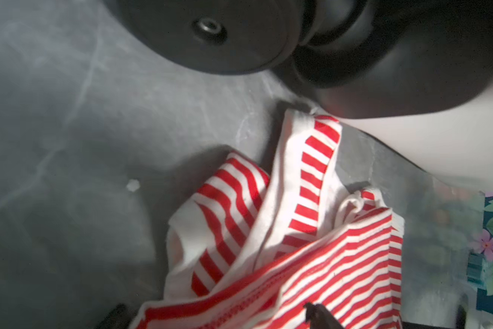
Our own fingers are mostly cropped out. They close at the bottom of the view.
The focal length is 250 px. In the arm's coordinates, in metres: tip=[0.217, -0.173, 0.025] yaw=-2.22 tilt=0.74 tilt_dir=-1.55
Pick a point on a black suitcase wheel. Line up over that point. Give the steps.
Black suitcase wheel: pixel (207, 14)
Where the gripper would land: (214, 315)
Offset right in the image ≈ -0.012 m
Offset up in the image ≈ 0.098 m
Image right, in the arm's axes = (cos(yaw), sin(yaw)) = (cos(-2.22), sin(-2.22)) = (-0.605, -0.797)
Image up, in the arm's axes = (-sin(yaw), cos(yaw)) = (0.797, -0.605)
Move = offset right · image right + offset up · image up = -0.012 · (-0.605, -0.797) + 0.098 · (0.797, -0.605) = (0.085, -0.050) m
Target = tip + move = (0.217, -0.173) + (0.085, -0.050) = (0.302, -0.223) m
Distance to move = √(0.085² + (-0.050)²) = 0.099 m
Lined up before moving (within 0.02 m)? 0.099 ≥ 0.02, so no
